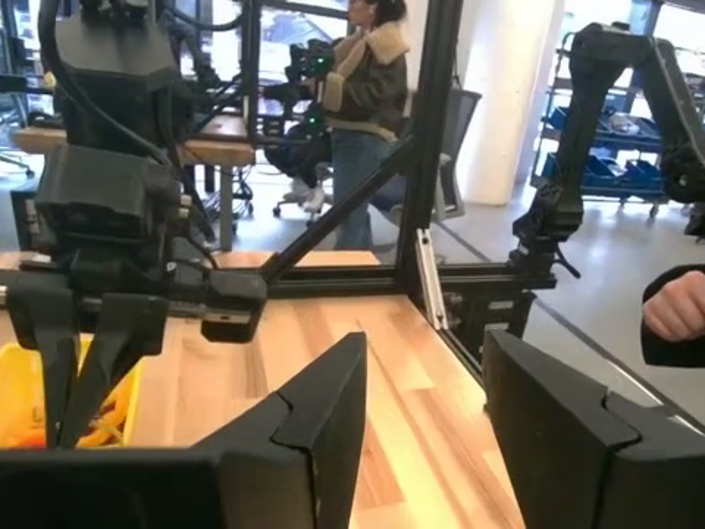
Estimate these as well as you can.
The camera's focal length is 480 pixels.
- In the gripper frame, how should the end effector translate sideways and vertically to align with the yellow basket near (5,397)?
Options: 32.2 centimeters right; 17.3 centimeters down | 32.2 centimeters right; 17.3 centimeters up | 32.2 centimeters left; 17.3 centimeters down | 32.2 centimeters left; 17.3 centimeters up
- 32.2 centimeters left; 17.3 centimeters down
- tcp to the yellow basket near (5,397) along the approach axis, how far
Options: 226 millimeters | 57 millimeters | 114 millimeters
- 226 millimeters
